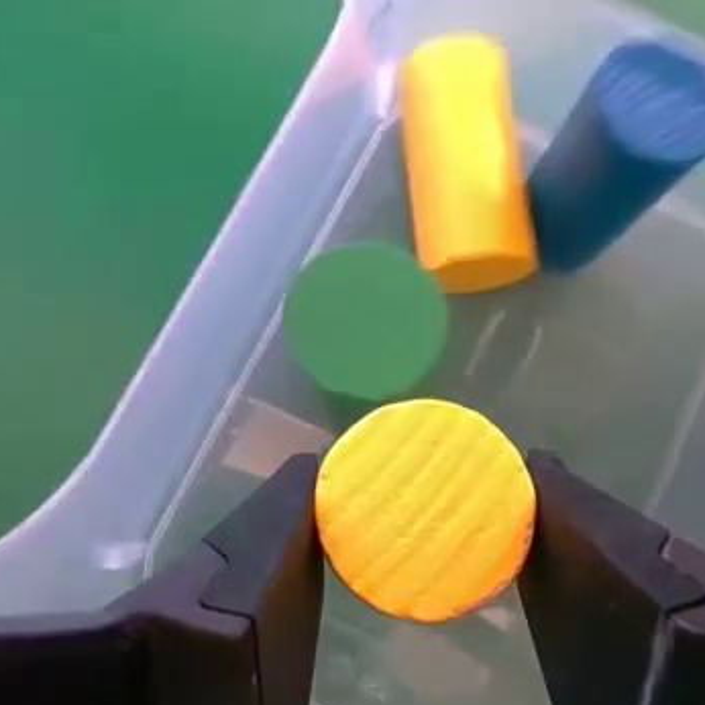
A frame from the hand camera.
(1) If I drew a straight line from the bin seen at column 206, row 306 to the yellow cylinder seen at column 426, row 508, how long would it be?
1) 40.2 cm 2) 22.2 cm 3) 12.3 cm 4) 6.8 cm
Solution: 3)
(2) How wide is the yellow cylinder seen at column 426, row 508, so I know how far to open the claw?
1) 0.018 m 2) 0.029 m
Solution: 2)
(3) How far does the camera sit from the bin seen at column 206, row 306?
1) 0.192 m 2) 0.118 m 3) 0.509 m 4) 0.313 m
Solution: 1)
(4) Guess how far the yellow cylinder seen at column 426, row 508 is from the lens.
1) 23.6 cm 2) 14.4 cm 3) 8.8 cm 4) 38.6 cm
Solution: 3)
